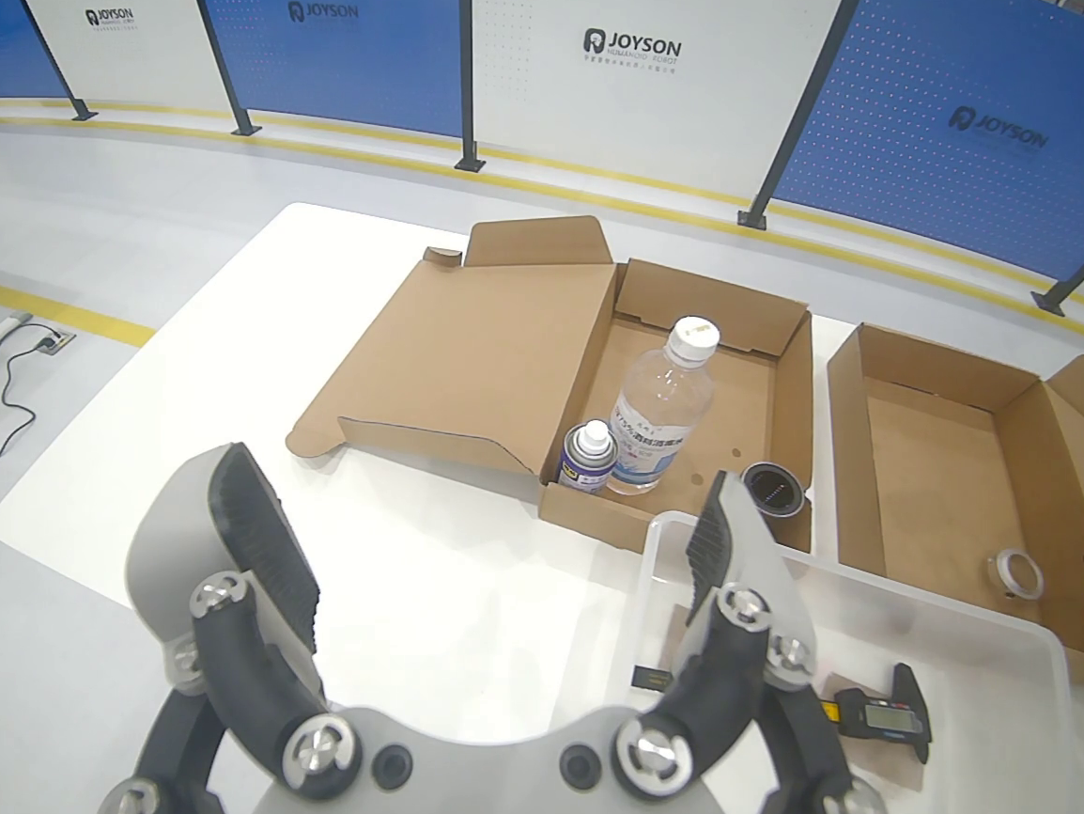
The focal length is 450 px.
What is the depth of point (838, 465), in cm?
43.9
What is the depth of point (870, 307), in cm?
177.9
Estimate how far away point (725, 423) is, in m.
0.478
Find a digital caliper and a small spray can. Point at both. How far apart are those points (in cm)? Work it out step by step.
Digital caliper: pixel (882, 715), depth ≈ 31.4 cm
Small spray can: pixel (588, 461), depth ≈ 34.3 cm
Gap across the image ≈ 29.1 cm
Depth gap = 34.3 − 31.4 = 2.9 cm
Distance = √(gap across the image² + depth gap²) = √(29.1² + 2.9²) = 29.2 cm
